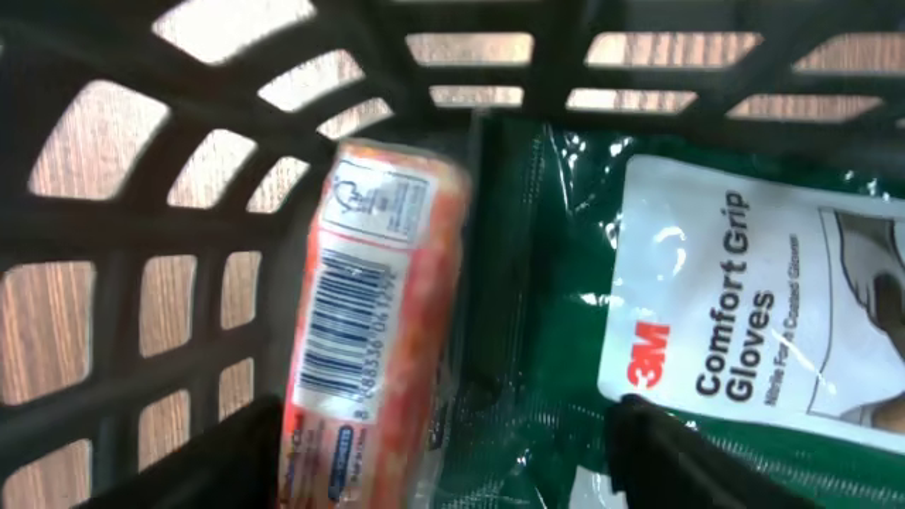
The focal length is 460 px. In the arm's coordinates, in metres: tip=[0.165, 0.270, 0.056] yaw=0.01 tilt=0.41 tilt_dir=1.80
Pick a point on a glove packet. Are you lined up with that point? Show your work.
Glove packet: at (736, 284)
Spot straight below the gripper: (466, 349)
Gap right in the image ~ 0.081 m
Gap up in the image ~ 0.024 m
Image right, in the arm's axes = (cos(yaw), sin(yaw)) = (cos(0.01), sin(0.01)) = (1.000, 0.010)
Image up, in the arm's axes = (-sin(yaw), cos(yaw)) = (-0.010, 1.000)
Move = gap right * image right + gap up * image up = 0.081 * (1.000, 0.010) + 0.024 * (-0.010, 1.000) = (0.081, 0.025) m
New position = tip + move = (0.165, 0.270) + (0.081, 0.025) = (0.246, 0.295) m
Distance to move = sqrt(0.081**2 + 0.025**2) = 0.085 m
Lined up (within 0.02 m)? 0.085 >= 0.02, so no
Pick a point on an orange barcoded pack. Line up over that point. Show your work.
Orange barcoded pack: at (371, 311)
Spot straight below the gripper: (466, 349)
Gap right in the image ~ -0.011 m
Gap up in the image ~ 0.026 m
Image right, in the arm's axes = (cos(yaw), sin(yaw)) = (cos(0.01), sin(0.01)) = (1.000, 0.010)
Image up, in the arm's axes = (-sin(yaw), cos(yaw)) = (-0.010, 1.000)
Move = gap right * image right + gap up * image up = -0.011 * (1.000, 0.010) + 0.026 * (-0.010, 1.000) = (-0.011, 0.026) m
New position = tip + move = (0.165, 0.270) + (-0.011, 0.026) = (0.154, 0.296) m
Distance to move = sqrt((-0.011)**2 + 0.026**2) = 0.028 m
Lined up to begin with (within 0.02 m)? 0.028 >= 0.02, so no
